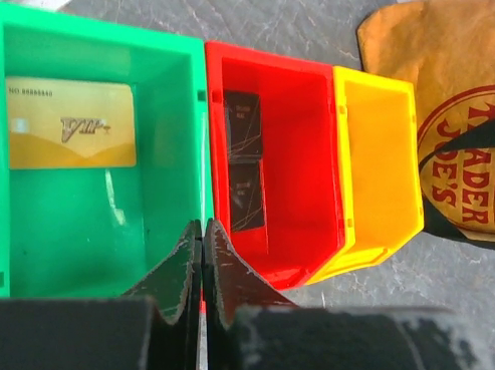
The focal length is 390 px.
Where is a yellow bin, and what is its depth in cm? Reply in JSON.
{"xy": [379, 166], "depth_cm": 39.5}
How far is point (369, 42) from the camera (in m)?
0.450
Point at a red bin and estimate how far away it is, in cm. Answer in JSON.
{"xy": [283, 135], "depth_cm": 33.5}
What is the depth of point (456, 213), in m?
0.418
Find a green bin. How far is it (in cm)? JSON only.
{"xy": [81, 228], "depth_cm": 26.3}
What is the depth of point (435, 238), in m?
0.538
